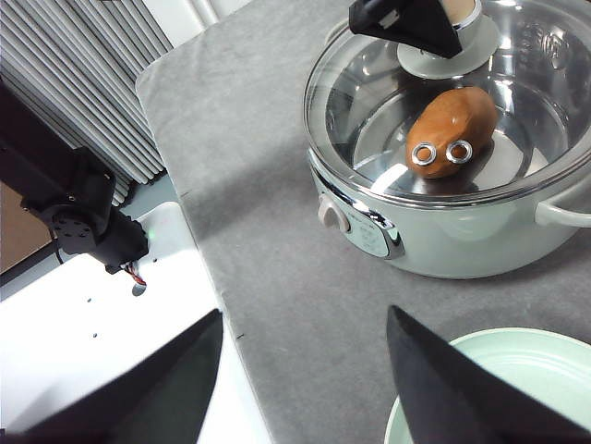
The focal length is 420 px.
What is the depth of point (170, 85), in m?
0.696
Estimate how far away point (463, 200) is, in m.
0.276
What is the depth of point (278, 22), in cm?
68.9
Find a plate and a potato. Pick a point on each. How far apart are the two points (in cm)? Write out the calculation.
Plate: at (547, 364), depth ≈ 32.1 cm
Potato: at (460, 115), depth ≈ 34.8 cm
Offset in the image plane ≈ 20.5 cm
Depth offset = 34.8 − 32.1 = 2.7 cm
Total distance = √(offset in the image plane² + depth offset²) = √(20.5² + 2.7²) = 20.7 cm
